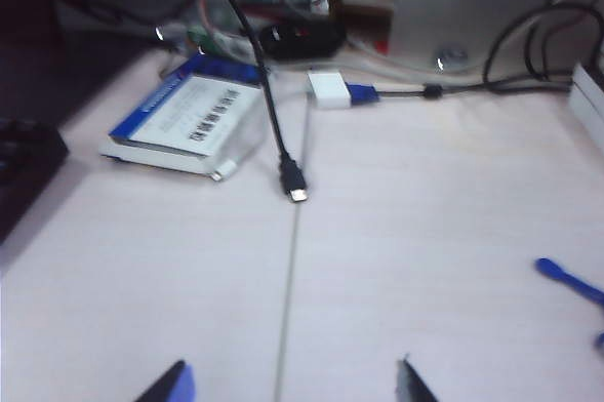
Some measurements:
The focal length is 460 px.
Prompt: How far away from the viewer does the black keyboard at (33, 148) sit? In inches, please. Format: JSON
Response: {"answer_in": 14.3}

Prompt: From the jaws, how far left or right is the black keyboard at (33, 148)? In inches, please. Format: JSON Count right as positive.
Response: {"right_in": -9.0}

